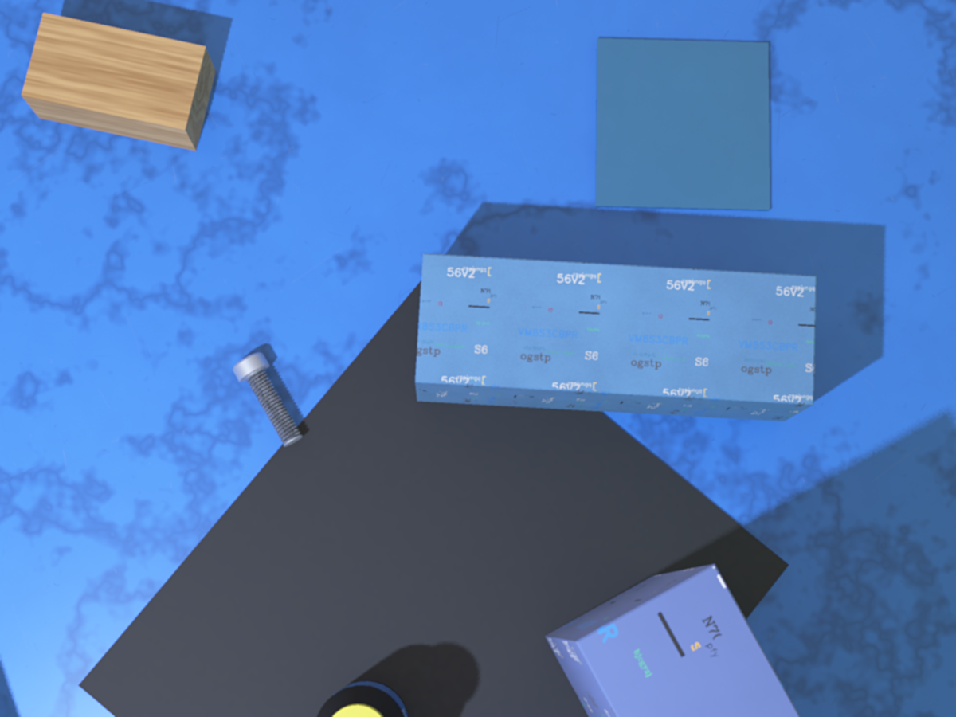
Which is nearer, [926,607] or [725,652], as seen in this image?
[725,652]

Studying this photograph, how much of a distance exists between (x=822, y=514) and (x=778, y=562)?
0.037m

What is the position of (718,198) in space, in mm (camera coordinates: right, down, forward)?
(135, -90, 934)

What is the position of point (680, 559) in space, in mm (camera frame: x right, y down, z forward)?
(111, 110, 904)

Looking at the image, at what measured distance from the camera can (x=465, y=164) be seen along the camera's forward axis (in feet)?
3.076

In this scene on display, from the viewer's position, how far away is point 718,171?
0.937 m

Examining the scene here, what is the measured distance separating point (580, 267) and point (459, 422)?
4.75 inches

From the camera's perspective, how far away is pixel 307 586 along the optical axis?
0.897m

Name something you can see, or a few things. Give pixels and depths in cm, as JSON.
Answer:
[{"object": "tile", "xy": [682, 125], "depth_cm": 94.1}, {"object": "box", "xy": [616, 338], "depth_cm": 84.6}]

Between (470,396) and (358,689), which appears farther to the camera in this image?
(470,396)

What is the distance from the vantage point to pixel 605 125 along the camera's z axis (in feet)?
3.082

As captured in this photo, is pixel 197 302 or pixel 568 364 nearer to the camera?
pixel 568 364

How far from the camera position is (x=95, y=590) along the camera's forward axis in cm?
89.6

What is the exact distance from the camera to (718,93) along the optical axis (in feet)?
3.097

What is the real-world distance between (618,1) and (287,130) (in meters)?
0.204

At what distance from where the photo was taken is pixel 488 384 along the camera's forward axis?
84.0 centimetres

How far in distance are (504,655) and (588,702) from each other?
3.16 inches

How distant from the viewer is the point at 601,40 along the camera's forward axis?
3.108 feet
